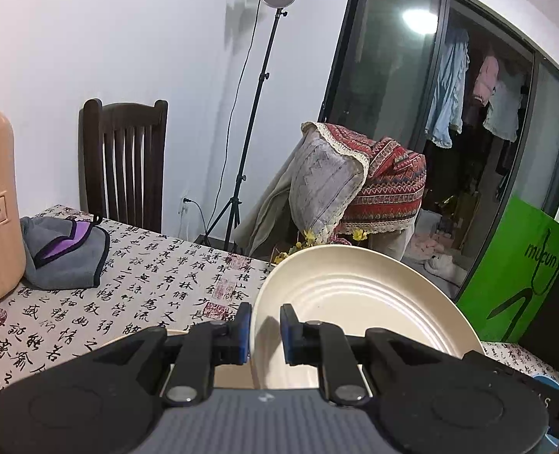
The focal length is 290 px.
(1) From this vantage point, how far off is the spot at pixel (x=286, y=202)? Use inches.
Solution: Around 42.3 in
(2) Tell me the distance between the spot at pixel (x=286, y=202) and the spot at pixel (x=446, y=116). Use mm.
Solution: Around 2032 mm
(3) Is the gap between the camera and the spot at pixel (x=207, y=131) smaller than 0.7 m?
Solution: No
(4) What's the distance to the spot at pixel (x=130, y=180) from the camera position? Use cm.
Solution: Around 81.1 cm
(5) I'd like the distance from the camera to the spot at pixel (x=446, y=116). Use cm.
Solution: Around 213.3 cm
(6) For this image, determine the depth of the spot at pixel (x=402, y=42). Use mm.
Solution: Around 1566 mm
